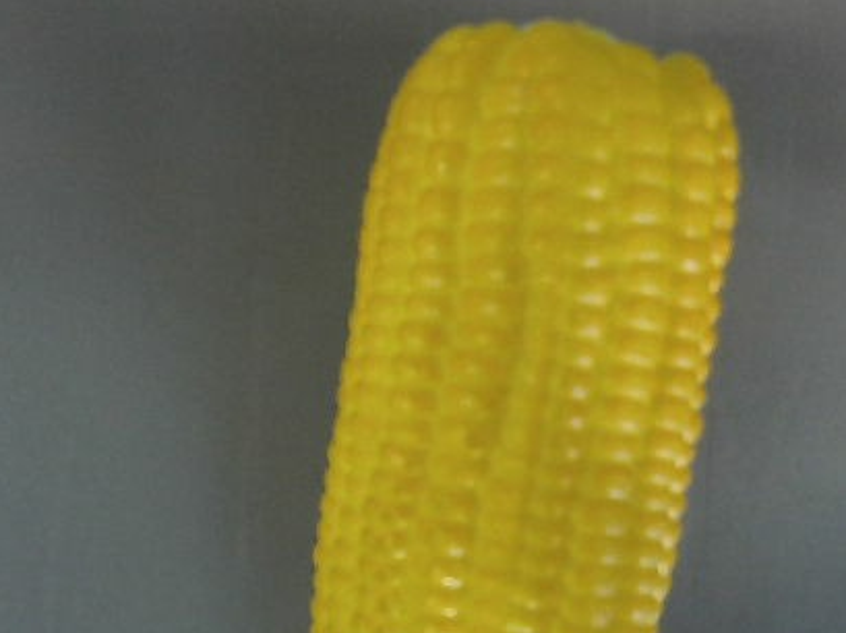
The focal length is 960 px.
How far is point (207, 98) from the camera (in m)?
0.17
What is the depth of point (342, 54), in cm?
17.0
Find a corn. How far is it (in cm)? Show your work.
Location: (547, 236)
Endpoints: (334, 436), (688, 487)
Span in the image = √((688 - 334)² + (487 - 436)²) = 358 px
True span ≈ 4.7 cm
Depth = focal length × true span / span in the image = 960 × 4.7 / 358 = 12.6 cm
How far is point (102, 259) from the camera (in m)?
0.17
